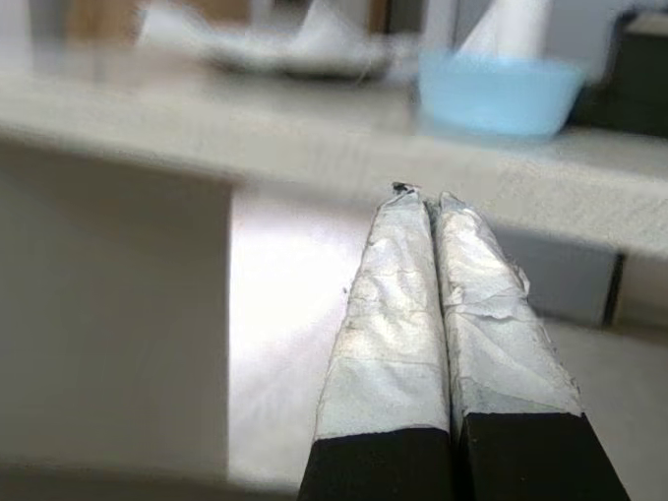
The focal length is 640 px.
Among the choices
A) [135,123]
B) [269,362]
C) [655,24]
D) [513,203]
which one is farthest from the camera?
[269,362]

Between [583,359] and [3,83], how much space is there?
1.801 metres

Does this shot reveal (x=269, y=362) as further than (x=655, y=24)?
Yes

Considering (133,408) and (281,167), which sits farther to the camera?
(133,408)

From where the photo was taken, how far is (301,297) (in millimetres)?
2188

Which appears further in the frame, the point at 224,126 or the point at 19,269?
the point at 19,269

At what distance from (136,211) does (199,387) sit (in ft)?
1.345

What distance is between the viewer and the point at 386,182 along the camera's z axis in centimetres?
38.6

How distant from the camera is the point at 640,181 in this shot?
1.096ft

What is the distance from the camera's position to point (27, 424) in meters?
0.819

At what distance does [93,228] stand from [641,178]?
701 millimetres

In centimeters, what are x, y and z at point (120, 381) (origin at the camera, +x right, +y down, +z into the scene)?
(-31.8, 19.6, 97.5)

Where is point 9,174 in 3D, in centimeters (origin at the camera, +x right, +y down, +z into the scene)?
(-35.3, -8.2, 71.4)

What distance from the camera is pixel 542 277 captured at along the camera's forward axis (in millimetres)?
2099

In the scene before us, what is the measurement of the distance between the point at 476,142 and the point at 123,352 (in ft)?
2.394

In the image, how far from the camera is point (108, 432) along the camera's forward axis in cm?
97.7

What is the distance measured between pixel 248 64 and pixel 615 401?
4.877 feet

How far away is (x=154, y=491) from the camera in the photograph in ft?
1.552

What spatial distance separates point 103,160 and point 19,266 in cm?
17.0

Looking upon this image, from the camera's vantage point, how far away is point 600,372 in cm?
183.8

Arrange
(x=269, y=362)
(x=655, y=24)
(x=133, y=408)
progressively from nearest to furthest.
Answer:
(x=655, y=24) < (x=133, y=408) < (x=269, y=362)

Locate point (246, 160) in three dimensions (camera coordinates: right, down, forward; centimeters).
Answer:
(-5.7, -5.8, 42.1)

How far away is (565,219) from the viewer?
0.351 metres
